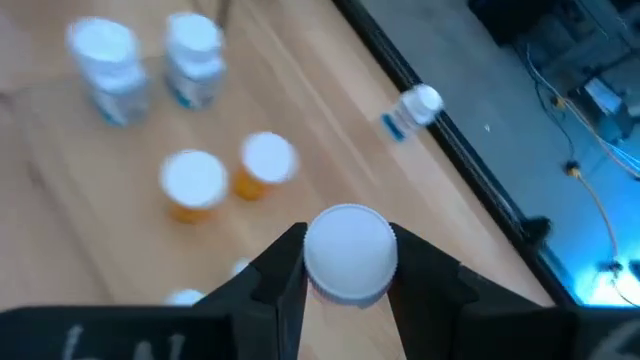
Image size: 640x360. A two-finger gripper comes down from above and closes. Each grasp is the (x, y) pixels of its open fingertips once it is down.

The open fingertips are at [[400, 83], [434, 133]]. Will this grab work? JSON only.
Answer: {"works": true}

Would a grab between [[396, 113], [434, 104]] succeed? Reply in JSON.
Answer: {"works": true}

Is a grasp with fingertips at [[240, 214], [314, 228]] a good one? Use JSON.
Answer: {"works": false, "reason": "misses"}

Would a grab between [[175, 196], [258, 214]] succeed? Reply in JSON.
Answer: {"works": false, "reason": "misses"}

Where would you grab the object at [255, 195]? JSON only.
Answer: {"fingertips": [[230, 150], [292, 189]]}

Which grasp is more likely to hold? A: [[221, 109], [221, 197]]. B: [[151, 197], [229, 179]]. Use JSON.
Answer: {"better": "B", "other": "finger_hits_object"}

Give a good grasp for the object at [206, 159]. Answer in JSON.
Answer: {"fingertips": [[148, 183], [233, 197]]}

